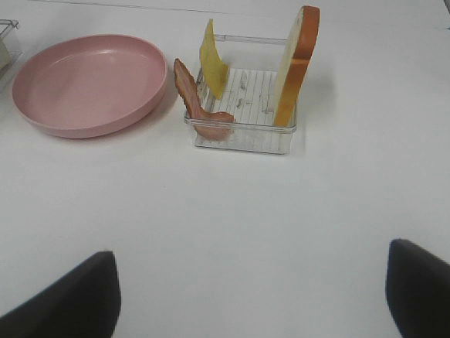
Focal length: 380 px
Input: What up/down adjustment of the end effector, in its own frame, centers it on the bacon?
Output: 0.005 m up
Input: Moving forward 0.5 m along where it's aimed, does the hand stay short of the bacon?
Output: No
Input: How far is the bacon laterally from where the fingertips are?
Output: 0.063 m left
